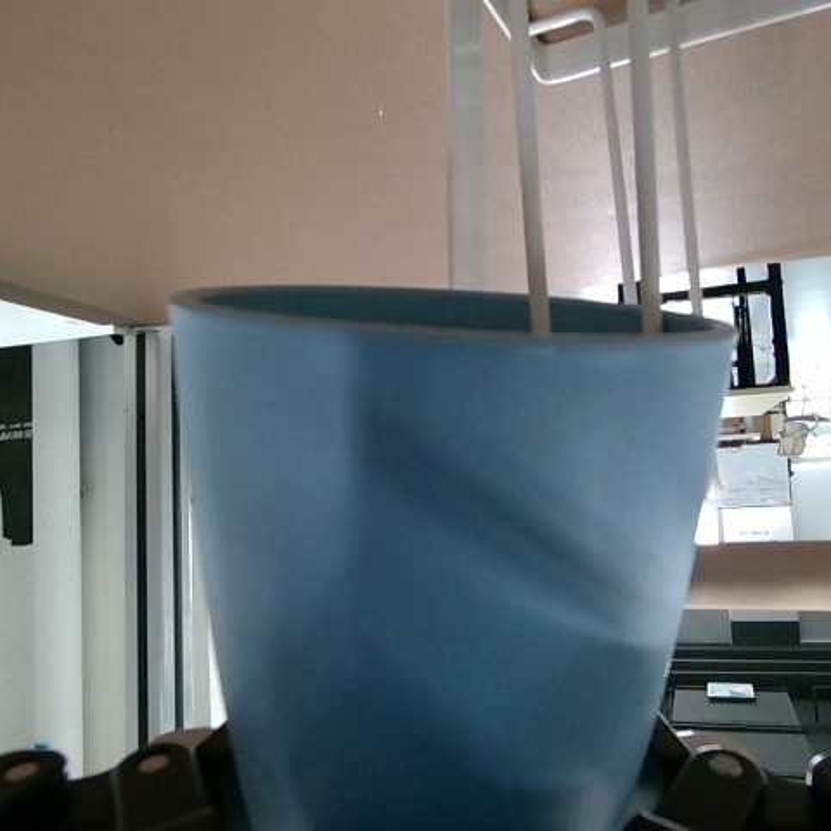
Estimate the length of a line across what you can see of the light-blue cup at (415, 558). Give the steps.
True span ≈ 6.4 cm
Edges: (203, 558), (691, 558)
Span in the image = 691 − 203 = 488 px
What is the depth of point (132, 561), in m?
0.58
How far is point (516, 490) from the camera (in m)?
0.07
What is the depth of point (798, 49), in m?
0.23
